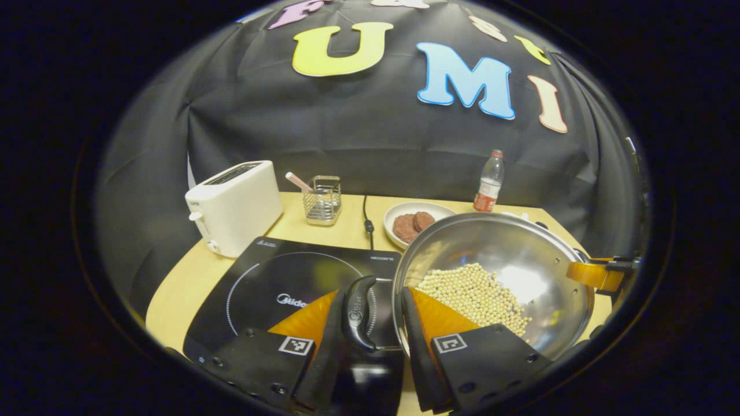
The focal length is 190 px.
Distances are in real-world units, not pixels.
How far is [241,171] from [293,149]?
24.2 cm

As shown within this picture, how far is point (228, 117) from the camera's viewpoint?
0.445 m

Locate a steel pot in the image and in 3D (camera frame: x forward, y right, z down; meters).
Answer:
(520,248), at (0.213, 0.233, 0.066)

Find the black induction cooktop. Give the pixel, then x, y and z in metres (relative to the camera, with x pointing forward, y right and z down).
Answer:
(277, 283), at (0.221, -0.132, 0.117)

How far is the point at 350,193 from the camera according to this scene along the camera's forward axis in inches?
25.23

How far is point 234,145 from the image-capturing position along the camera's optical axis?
1.687ft

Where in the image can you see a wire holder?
[324,199]

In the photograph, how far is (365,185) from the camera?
0.626 metres

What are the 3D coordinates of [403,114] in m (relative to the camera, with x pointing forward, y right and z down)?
(0.489, 0.101, -0.336)

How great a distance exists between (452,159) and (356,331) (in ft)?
2.007

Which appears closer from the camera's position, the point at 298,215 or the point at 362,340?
the point at 362,340

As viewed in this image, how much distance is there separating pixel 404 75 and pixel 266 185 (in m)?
0.540

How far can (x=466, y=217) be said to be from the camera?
227mm

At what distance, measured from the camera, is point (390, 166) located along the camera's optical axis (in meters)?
0.586

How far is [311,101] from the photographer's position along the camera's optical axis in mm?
462

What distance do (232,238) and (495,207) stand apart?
784mm

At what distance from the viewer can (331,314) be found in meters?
0.100

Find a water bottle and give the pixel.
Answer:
[491,182]

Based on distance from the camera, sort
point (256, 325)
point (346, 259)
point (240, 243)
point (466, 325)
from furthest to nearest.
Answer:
point (240, 243), point (346, 259), point (256, 325), point (466, 325)

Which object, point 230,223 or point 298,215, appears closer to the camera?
point 230,223

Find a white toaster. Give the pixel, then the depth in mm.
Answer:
(234,204), 294 mm

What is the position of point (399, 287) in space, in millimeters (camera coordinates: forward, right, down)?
(143, 24, 73)
